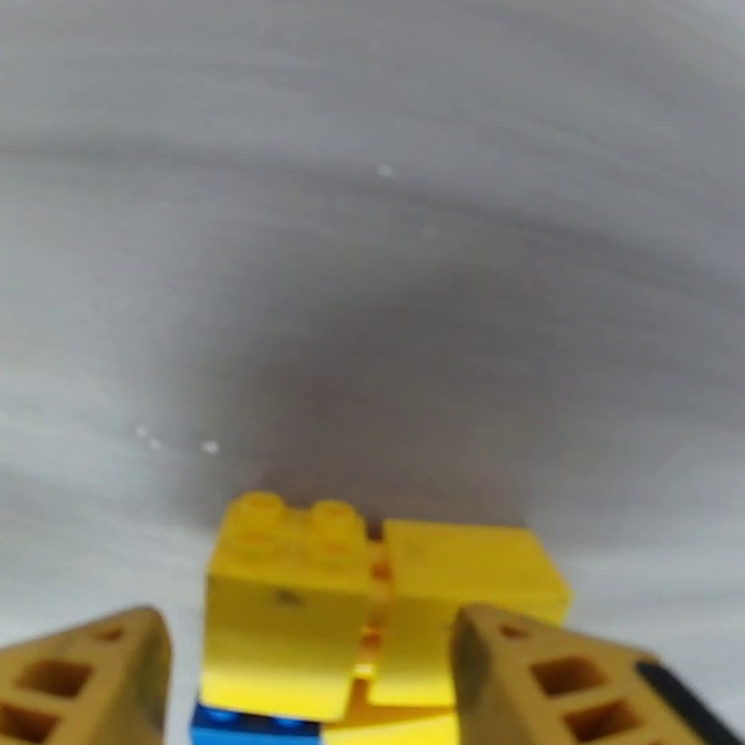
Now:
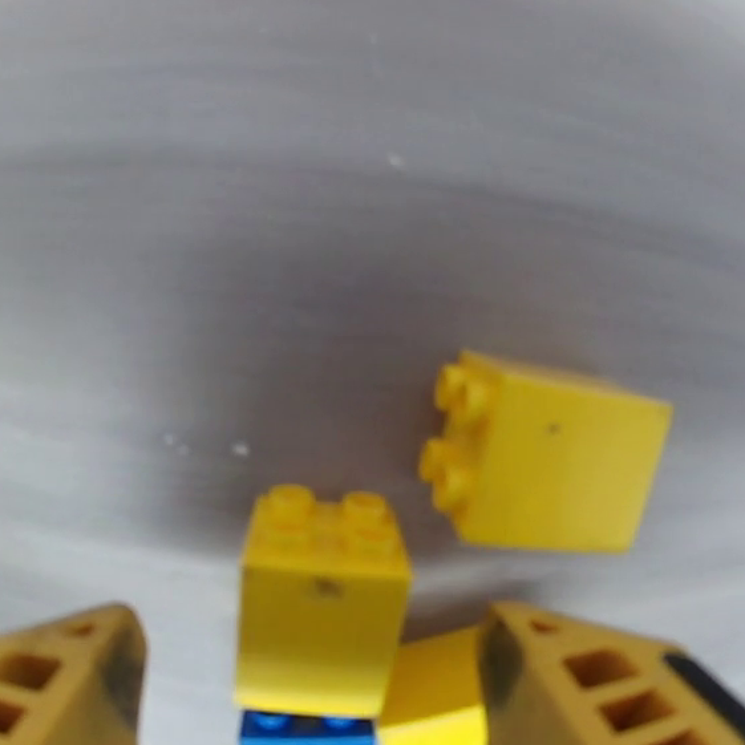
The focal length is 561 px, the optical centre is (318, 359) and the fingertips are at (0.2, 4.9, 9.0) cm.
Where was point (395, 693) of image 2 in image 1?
[350, 701]
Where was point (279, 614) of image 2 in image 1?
[242, 620]
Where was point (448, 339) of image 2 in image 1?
[425, 357]
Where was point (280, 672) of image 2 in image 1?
[241, 674]
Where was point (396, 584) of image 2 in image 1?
[357, 599]
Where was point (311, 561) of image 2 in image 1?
[276, 572]
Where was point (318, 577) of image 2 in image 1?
[281, 588]
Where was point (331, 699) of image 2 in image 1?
[288, 701]
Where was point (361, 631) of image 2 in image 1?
[321, 641]
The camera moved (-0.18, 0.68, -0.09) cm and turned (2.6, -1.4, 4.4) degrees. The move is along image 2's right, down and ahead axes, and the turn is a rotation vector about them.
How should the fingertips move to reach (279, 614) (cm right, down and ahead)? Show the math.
Same point in image 1: (242, 620)
Lens distortion: too large to triangulate
Depth ≈ 9.4 cm
Right of the camera ≈ -0.7 cm
Down from the camera ≈ 4.7 cm
Offset = (right, down, depth) - fingertips = (-0.7, 4.7, 9.4) - (0.2, 4.9, 9.0) = (-0.9, -0.2, 0.4) cm
Would closing now pinch that exact spot? yes
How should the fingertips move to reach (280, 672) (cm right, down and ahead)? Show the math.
Same point in image 1: (241, 674)
Lens distortion: too large to triangulate
Depth ≈ 9.6 cm
Right of the camera ≈ -0.7 cm
Down from the camera ≈ 6.2 cm
Offset = (right, down, depth) - fingertips = (-0.7, 6.2, 9.6) - (0.2, 4.9, 9.0) = (-0.9, 1.3, 0.6) cm
Would closing now pinch that exact spot? maybe
